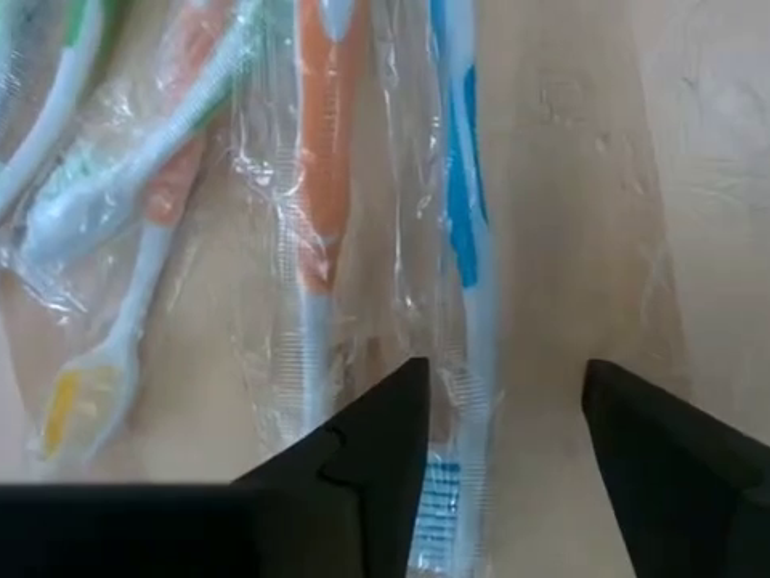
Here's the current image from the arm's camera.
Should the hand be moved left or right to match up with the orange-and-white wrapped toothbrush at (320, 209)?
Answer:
Left, that's it.
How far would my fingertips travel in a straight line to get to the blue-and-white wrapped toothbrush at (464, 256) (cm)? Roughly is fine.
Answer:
Around 3cm, I'd say.
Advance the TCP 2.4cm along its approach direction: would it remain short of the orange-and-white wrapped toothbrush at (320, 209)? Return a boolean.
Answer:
False
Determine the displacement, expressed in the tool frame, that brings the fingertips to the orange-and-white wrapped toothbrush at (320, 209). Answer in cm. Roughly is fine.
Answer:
Go 4cm to the left, 3cm up and 1cm forward.
